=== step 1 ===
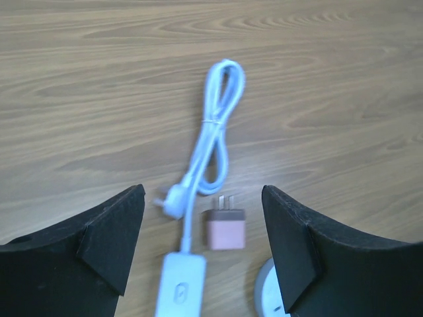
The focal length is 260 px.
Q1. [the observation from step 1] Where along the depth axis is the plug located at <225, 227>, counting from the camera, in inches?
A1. Around 11.4 inches

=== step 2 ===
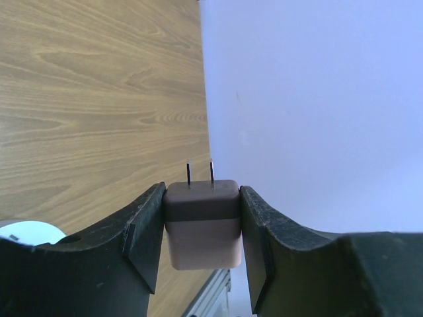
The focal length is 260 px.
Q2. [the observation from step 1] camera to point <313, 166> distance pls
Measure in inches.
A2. Around 14.4 inches

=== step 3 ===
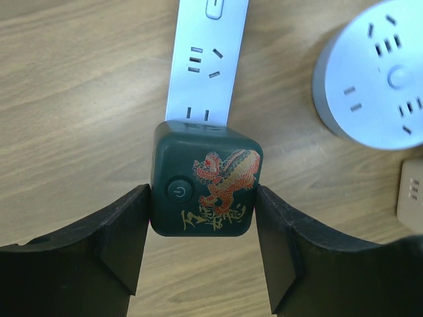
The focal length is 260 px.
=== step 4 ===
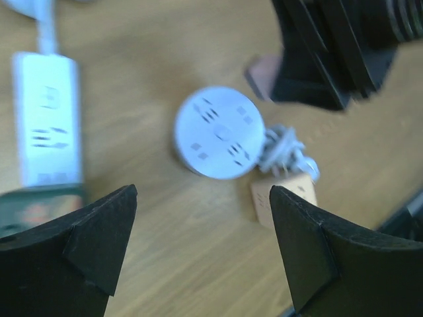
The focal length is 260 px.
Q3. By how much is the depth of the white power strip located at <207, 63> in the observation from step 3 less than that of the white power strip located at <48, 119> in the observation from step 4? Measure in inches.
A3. 2.1 inches

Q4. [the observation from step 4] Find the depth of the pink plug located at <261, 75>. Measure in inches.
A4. Around 9.5 inches

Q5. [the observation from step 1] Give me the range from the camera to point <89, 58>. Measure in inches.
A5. Around 12.6 inches

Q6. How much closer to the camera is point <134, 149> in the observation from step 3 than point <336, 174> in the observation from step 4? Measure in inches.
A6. 6.5 inches

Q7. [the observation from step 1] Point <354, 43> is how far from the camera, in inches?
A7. Around 17.3 inches

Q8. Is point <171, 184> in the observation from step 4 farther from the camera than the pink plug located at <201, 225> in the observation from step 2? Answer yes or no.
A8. Yes

